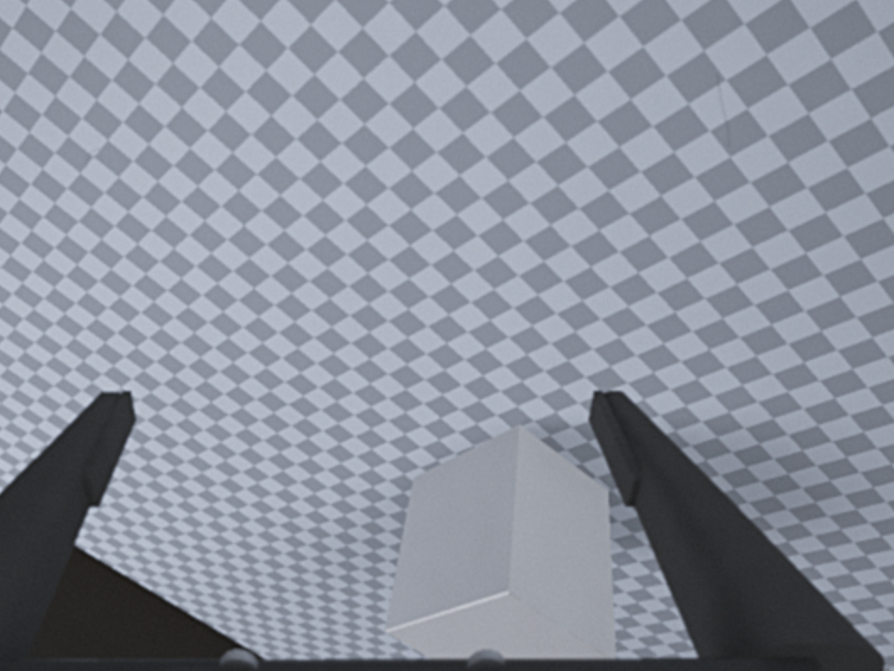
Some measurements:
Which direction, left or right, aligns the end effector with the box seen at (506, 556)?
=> Pretty sure it's right.
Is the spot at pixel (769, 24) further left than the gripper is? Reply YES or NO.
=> NO
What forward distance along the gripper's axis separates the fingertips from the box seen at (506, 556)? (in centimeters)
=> Looks like 6.8 cm.
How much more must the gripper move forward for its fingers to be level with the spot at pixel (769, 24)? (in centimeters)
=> I'd say 8.0 cm.
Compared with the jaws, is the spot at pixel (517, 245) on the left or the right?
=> My answer: right.
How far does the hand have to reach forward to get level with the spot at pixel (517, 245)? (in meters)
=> 0.112 m.
